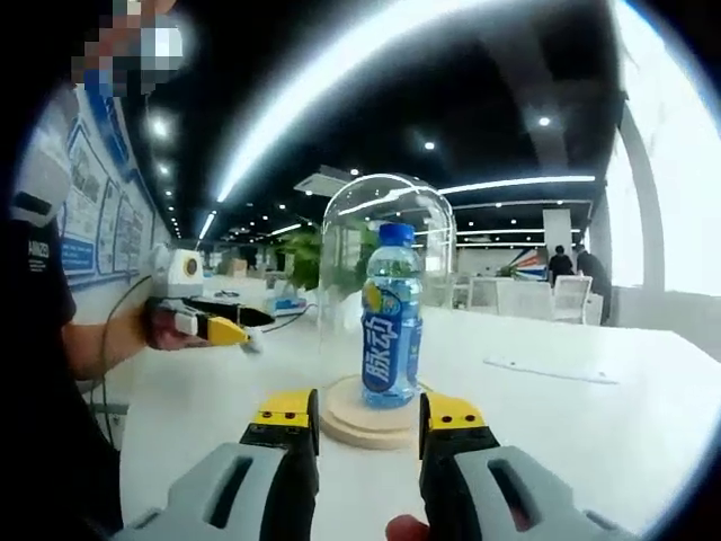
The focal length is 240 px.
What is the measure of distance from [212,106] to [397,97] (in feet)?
7.222

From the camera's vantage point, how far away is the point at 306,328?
0.659 metres

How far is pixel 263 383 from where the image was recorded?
29.9 centimetres

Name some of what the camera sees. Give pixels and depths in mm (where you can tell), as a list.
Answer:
- clear glass dome cover (338,259)
- blue Mizone bottle (393,321): 236 mm
- white table (586,417)
- thin flat sheet (551,371): 322 mm

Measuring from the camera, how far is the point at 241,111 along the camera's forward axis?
2.042 metres

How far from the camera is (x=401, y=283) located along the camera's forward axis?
0.238 meters

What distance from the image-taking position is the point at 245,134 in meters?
2.496

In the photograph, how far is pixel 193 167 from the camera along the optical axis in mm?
2965

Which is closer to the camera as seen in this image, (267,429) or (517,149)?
(267,429)

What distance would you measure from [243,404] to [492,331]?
2.276 feet

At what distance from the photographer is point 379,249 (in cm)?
25.6

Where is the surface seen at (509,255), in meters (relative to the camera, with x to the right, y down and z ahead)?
(3.021, -0.490, 4.531)

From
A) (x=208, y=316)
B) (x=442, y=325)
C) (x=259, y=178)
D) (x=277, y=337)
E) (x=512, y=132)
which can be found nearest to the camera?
(x=208, y=316)

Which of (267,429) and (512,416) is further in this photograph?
(512,416)

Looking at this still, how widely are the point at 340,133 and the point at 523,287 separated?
280.5 cm

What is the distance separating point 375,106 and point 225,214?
438.4 cm

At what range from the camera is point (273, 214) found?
5.113 metres

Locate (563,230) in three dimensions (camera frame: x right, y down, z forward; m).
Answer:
(3.865, -0.948, 3.539)
